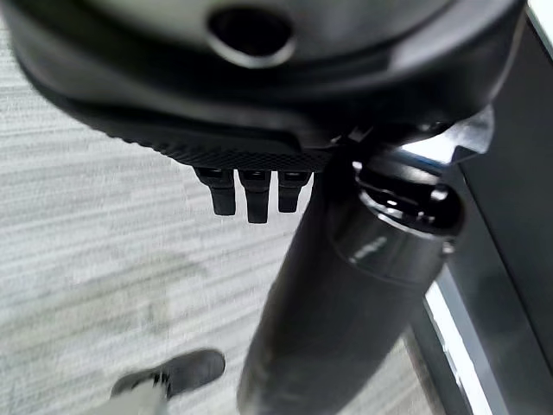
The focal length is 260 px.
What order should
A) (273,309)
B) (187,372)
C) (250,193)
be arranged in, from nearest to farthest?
(273,309) < (250,193) < (187,372)

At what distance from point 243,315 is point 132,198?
364mm

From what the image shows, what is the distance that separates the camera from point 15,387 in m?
0.45

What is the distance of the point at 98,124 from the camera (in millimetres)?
60

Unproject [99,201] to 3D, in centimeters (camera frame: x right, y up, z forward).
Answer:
(-41.0, 3.4, 56.8)

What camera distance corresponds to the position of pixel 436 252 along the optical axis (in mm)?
67

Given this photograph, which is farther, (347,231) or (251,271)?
(251,271)

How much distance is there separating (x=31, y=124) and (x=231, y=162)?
2.480 feet

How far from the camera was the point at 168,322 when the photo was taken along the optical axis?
550mm

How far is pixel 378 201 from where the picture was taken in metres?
0.07

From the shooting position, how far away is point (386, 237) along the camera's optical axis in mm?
67

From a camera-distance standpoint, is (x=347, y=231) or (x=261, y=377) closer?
(x=347, y=231)

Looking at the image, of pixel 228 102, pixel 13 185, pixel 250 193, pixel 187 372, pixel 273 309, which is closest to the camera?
pixel 228 102

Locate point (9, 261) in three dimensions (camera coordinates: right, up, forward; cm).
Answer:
(-53.4, -8.4, 49.4)

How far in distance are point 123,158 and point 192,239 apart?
0.24 metres

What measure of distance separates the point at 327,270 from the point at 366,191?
25mm

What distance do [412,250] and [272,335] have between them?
0.06m

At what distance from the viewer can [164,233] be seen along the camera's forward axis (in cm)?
59.1

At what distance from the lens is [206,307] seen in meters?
0.58

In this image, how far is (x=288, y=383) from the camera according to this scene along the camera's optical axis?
9.5 cm

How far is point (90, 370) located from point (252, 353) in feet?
1.87

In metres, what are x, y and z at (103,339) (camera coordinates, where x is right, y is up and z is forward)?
(-0.361, -0.236, 0.509)
